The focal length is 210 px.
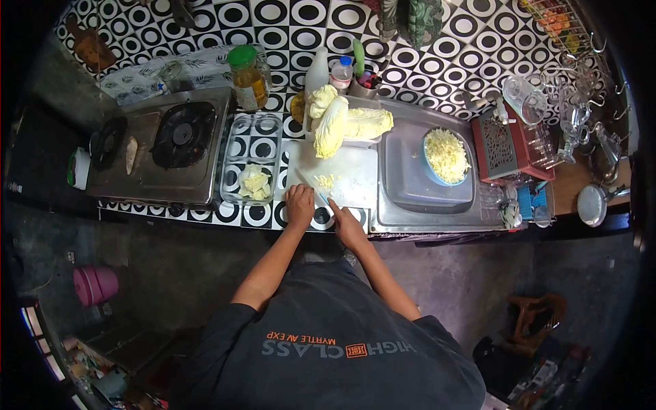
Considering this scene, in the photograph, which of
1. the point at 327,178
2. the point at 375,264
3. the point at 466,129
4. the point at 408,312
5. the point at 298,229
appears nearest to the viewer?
the point at 408,312

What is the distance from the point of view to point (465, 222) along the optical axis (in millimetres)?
717

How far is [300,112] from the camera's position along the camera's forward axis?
68.2 centimetres

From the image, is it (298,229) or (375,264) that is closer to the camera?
(375,264)

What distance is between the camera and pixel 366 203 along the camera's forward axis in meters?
0.66

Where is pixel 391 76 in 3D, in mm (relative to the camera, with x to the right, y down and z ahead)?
(222, -416, 602)

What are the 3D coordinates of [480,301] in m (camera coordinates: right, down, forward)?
(1.623, 1.084, 1.576)

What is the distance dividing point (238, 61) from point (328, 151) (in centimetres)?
35.2

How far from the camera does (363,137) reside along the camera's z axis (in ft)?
1.92

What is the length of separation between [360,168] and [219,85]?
0.61 m

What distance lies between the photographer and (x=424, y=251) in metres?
1.59

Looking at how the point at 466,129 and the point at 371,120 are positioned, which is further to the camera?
the point at 466,129

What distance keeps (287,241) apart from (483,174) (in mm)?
846

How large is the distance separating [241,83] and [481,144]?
97.7 centimetres

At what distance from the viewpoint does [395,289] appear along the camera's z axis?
435 mm

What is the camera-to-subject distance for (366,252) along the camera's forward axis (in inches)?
19.51

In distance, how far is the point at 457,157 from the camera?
57.5 cm

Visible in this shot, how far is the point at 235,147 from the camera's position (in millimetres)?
621

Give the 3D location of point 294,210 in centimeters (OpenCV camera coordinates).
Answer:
(-8.7, 3.2, 57.1)

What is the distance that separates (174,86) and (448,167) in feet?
3.19

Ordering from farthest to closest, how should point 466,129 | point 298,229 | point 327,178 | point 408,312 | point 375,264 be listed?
point 466,129, point 327,178, point 298,229, point 375,264, point 408,312

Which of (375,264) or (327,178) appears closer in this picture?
(375,264)

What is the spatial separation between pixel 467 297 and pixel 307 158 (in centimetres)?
203.0
